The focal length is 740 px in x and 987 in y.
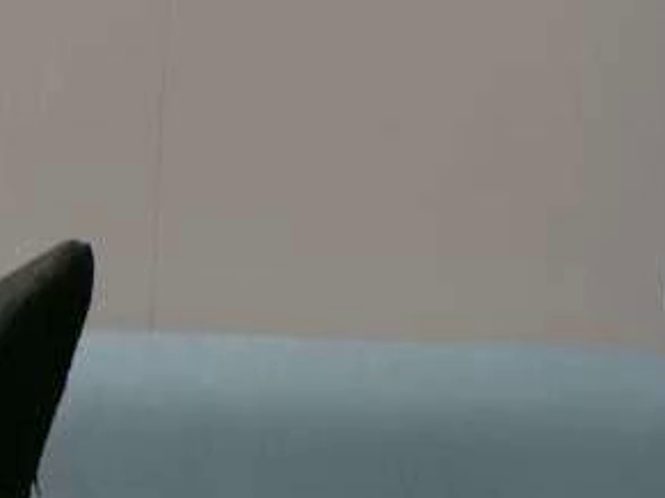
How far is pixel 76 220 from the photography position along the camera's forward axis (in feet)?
1.694

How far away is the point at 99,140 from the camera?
1.689 ft

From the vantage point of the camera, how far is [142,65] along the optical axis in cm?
52.3

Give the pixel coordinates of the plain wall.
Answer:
[282,1]

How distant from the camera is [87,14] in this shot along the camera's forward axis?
0.510m
